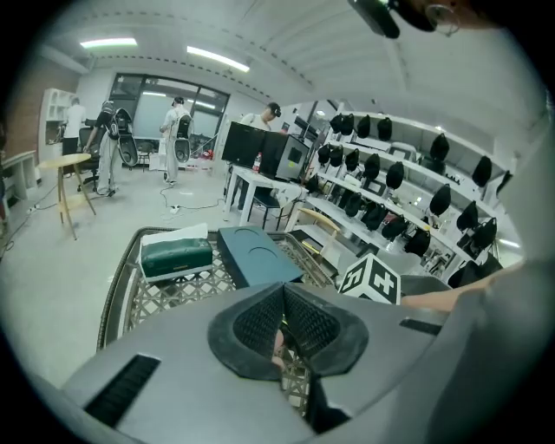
Input: How far is the point at [212, 272] from the point at [298, 114]? In cm, please. Roughly is fine.
Output: 603 cm
Input: Need the farther of the point at [222, 219] and the point at [298, 114] from the camera.
Output: the point at [298, 114]
Input: Distance from camera to the point at [220, 142] minus distance to the point at [189, 244]: what is it? In cm, please. Roughly is fine.
Output: 279 cm
Input: what's the real distance the point at [222, 219] to the point at [189, 244]
In cm, please. Roughly is fine.
Output: 157 cm
Input: Could you estimate how far the point at [248, 260] is from the camera? In cm, please. Roughly is fine.
Output: 31 cm
Input: Give me the depth of the point at [220, 241]. In cm, please. Roughly is fine.
Output: 37 cm
